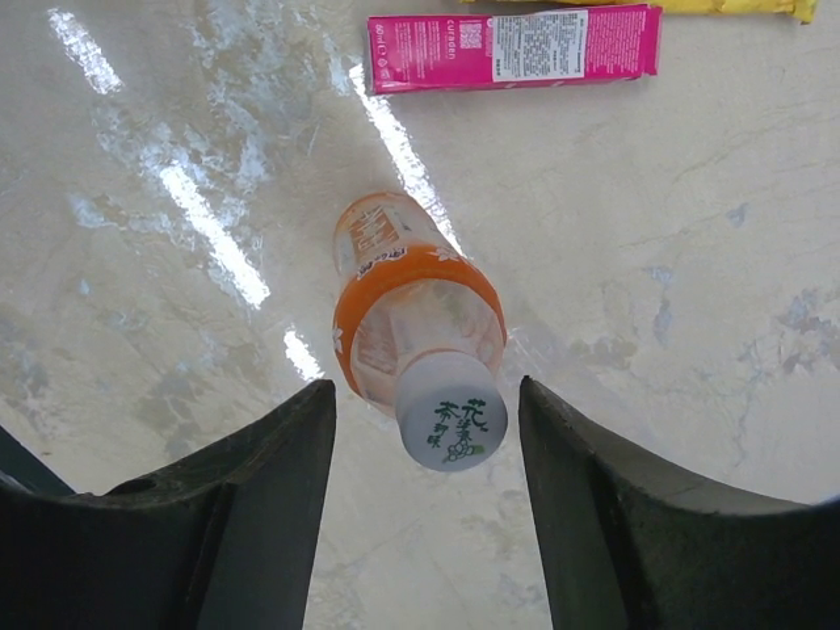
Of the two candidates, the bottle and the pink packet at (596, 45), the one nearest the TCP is the bottle.
